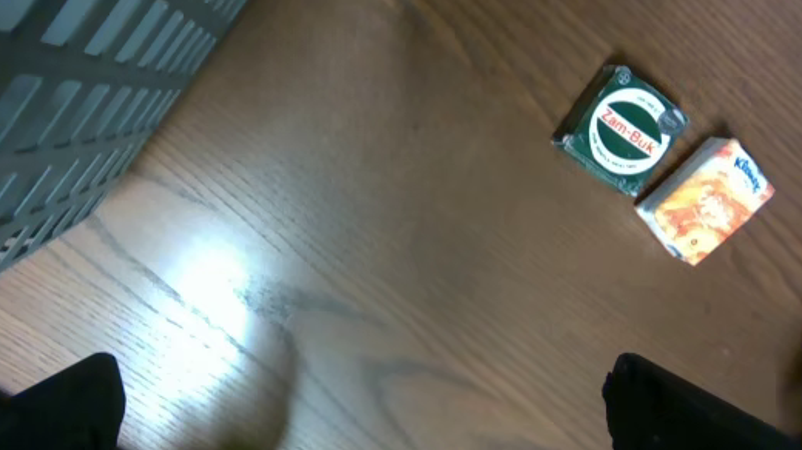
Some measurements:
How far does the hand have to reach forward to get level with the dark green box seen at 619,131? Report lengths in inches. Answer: Roughly 10in.
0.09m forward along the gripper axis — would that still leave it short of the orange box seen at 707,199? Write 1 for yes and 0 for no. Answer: 1
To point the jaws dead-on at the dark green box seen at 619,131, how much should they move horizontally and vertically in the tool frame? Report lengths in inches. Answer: Right 7in / down 1in.
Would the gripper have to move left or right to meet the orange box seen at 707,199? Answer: Right.
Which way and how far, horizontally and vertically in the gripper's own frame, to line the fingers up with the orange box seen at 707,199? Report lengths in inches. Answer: Right 9in / down 3in.
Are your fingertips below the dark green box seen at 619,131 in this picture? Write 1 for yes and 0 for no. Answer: 1.
